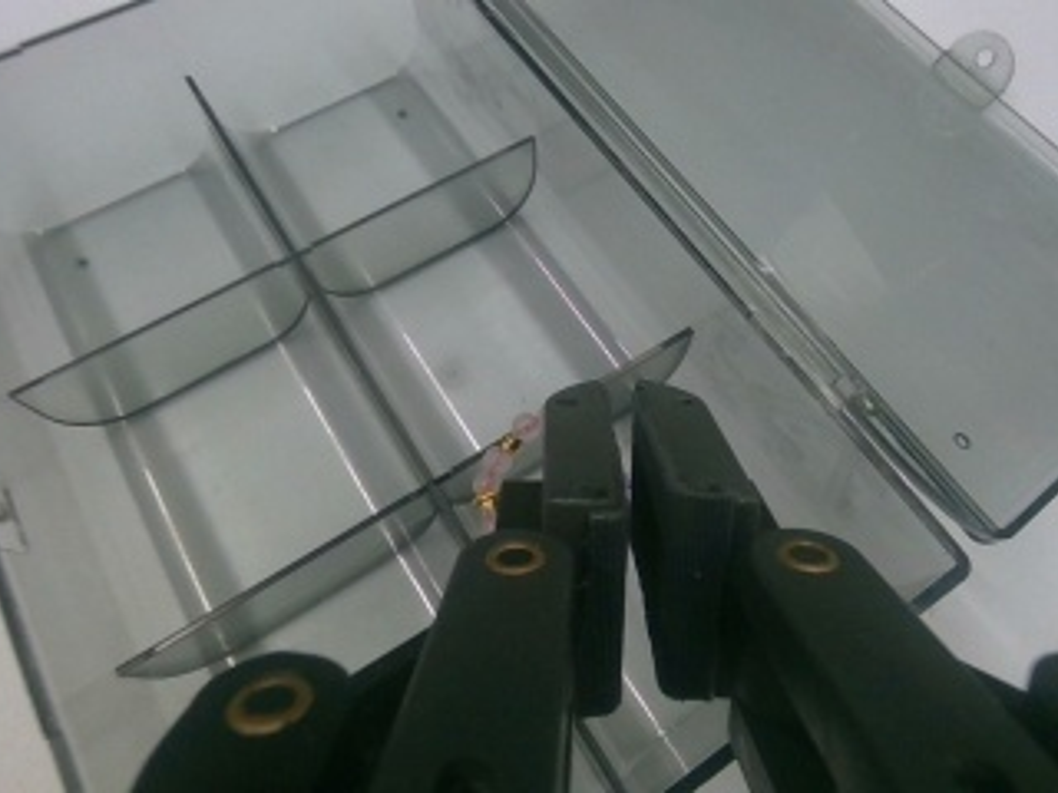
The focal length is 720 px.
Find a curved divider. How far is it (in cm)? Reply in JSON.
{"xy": [160, 358], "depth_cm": 15.2}
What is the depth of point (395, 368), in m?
0.167
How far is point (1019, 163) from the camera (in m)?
0.194
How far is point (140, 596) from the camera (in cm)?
14.7
